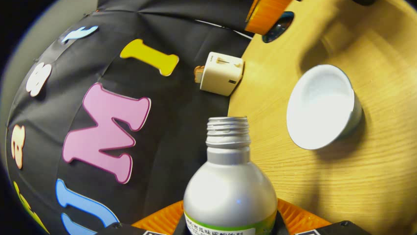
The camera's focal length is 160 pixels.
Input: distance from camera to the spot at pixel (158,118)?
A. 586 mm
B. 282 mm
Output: A. 586 mm
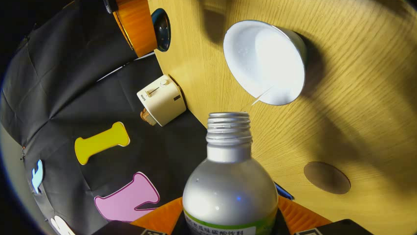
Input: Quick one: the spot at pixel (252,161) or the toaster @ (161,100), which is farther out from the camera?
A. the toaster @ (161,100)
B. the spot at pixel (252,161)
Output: A. the toaster @ (161,100)
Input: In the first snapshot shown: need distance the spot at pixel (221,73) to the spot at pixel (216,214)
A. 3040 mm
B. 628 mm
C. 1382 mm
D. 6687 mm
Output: B. 628 mm
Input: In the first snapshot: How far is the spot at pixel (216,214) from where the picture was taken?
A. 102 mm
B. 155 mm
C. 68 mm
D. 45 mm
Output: C. 68 mm
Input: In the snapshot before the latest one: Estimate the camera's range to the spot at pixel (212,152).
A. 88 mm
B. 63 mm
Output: A. 88 mm
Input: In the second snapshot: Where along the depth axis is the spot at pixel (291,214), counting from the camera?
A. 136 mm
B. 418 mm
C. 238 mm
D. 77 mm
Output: D. 77 mm
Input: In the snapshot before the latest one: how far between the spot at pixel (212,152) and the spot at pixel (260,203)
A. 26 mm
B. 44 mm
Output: B. 44 mm
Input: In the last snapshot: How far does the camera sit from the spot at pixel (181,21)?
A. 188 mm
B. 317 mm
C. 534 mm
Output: B. 317 mm
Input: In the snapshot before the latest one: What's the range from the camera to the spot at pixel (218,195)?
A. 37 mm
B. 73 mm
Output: B. 73 mm
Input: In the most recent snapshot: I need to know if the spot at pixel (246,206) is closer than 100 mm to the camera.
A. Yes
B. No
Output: A. Yes
